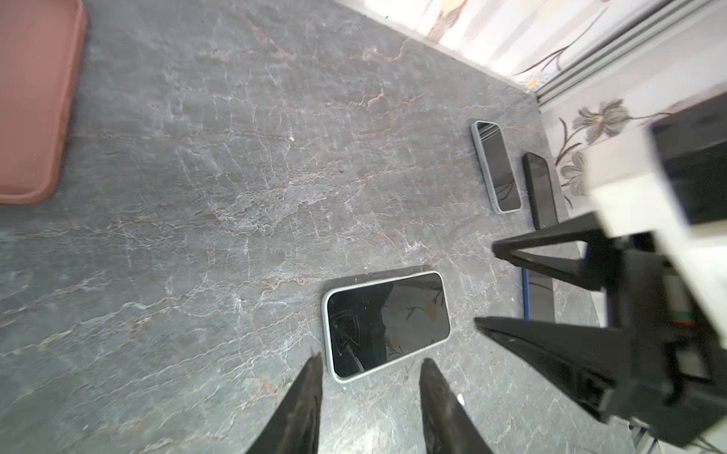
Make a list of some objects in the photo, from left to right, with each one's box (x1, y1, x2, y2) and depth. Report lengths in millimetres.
- black smartphone: [322, 272, 450, 383], 242 mm
- black smartphone: [471, 120, 522, 214], 423 mm
- black smartphone: [522, 268, 555, 322], 401 mm
- black smartphone: [523, 152, 558, 230], 486 mm

